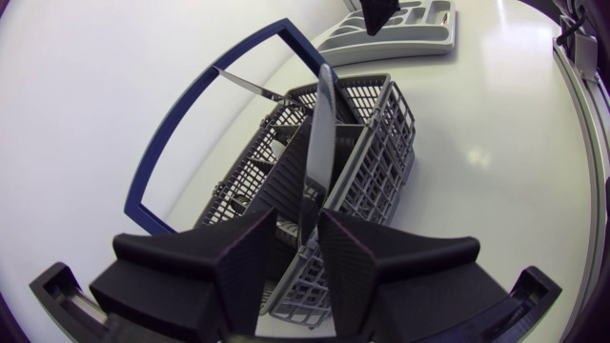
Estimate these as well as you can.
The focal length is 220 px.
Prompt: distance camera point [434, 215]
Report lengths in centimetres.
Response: 18.5 centimetres from the camera.

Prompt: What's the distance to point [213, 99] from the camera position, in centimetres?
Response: Its depth is about 68.4 centimetres.

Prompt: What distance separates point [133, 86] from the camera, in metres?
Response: Looks like 0.504 metres.

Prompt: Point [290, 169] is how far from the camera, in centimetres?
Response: It's roughly 20.2 centimetres from the lens.

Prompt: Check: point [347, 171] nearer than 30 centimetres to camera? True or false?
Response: True.

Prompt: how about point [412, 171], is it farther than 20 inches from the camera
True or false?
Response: False.

